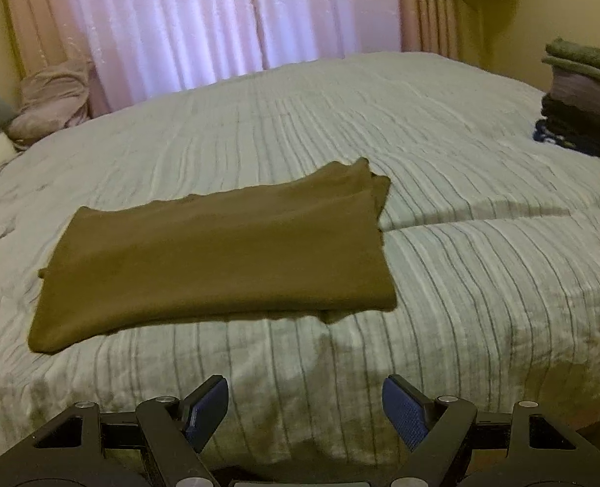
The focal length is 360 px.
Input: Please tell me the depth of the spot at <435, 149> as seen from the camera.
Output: 51.5 centimeters
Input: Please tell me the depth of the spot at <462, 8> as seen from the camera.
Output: 168.8 centimeters
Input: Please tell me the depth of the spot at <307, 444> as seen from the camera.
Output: 22.0 centimeters
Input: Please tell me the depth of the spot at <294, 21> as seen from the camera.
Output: 172.0 centimeters
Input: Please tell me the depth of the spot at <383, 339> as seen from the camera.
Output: 23.4 centimeters
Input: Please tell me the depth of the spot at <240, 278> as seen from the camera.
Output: 30.4 centimeters
